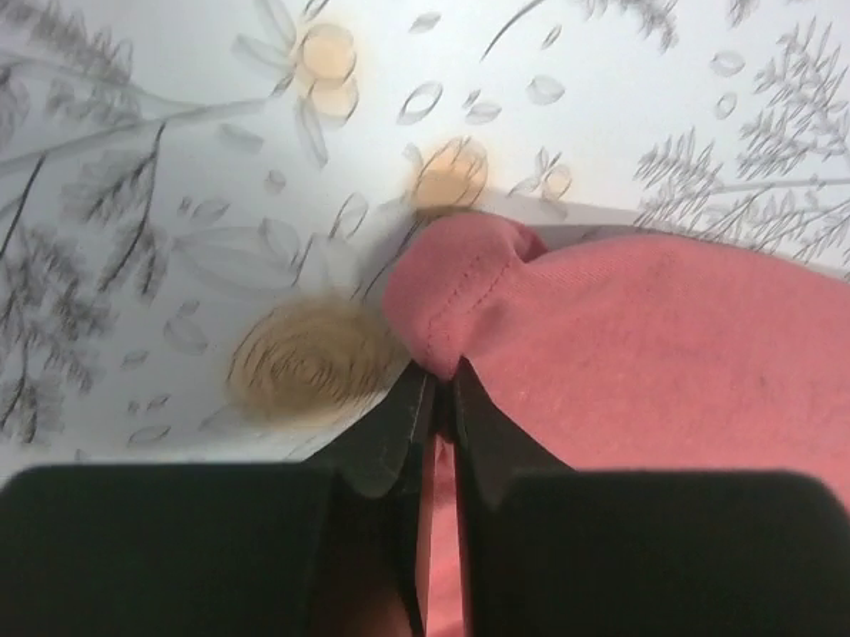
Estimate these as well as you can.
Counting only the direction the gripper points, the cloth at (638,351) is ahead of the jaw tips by 1.8 cm.
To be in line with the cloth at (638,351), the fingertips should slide 6.2 cm right.
